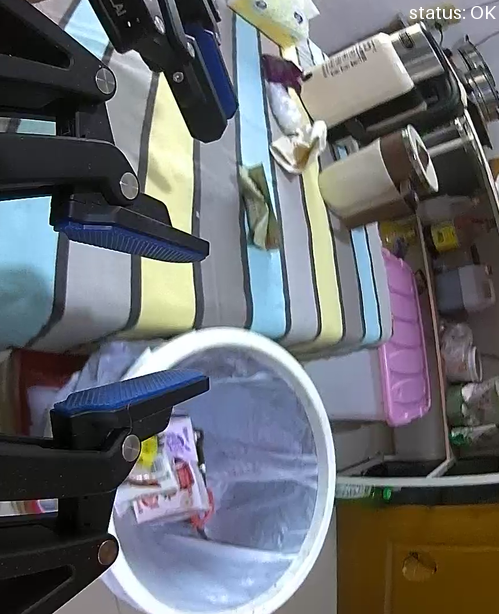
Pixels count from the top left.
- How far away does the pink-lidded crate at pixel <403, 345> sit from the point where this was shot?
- 101.5 cm
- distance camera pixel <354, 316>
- 42.8 cm
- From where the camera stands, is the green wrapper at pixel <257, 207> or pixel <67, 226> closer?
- pixel <67, 226>
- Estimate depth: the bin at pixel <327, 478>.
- 31.9 cm
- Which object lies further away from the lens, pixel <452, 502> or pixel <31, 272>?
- pixel <452, 502>
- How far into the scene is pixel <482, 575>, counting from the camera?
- 69.2 cm
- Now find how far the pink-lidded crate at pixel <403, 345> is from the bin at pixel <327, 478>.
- 80.1 cm
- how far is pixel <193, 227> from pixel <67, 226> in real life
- 20.7 cm
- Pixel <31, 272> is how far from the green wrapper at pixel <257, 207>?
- 20.2 cm
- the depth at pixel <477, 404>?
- 98.2 cm
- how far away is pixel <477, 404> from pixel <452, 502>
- 34.4 cm
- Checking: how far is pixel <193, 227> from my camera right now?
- 27.3 cm
